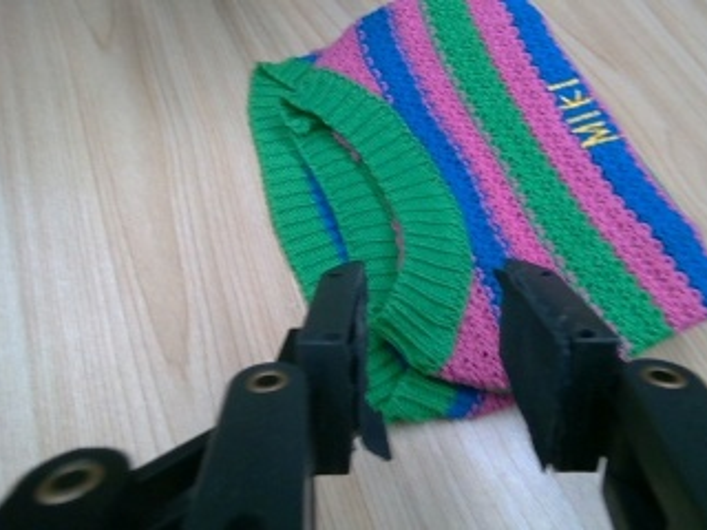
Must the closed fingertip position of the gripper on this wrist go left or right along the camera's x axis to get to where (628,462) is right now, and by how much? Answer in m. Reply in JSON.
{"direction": "right", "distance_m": 0.019}

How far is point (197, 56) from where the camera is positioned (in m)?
0.21

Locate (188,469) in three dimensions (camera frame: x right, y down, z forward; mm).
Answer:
(-22, 27, 66)

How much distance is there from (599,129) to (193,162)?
15.2 centimetres

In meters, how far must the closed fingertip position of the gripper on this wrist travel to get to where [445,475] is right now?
0.06

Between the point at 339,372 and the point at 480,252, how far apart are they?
0.323 feet

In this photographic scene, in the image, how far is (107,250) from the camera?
0.544ft

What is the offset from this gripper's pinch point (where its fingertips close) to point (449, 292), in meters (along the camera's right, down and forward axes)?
(0.012, 0.002, 0.040)

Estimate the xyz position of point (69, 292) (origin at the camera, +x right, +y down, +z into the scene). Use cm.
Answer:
(-8.9, 0.9, 15.8)

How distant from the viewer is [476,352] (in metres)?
0.14

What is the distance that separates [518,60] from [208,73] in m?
0.13

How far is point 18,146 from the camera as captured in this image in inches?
7.13

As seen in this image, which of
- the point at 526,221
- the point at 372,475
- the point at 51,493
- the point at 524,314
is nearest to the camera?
the point at 51,493

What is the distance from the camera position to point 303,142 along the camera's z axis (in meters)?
0.19

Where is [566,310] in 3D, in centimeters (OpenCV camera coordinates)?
(3.4, 0.7, 7.4)

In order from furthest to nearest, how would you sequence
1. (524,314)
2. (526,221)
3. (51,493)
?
(526,221) → (524,314) → (51,493)

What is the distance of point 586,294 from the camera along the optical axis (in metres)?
0.15

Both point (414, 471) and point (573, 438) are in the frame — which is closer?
point (573, 438)

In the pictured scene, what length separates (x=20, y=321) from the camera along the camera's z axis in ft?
0.50

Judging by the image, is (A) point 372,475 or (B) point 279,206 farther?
(B) point 279,206

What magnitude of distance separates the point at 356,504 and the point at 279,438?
0.09 metres

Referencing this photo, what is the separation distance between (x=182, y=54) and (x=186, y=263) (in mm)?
101

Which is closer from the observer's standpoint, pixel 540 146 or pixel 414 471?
pixel 414 471

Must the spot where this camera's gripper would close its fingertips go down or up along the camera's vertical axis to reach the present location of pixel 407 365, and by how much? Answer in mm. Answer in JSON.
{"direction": "down", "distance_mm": 25}

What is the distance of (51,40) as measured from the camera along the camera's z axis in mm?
206

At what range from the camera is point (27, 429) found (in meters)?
0.14

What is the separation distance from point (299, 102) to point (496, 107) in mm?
75
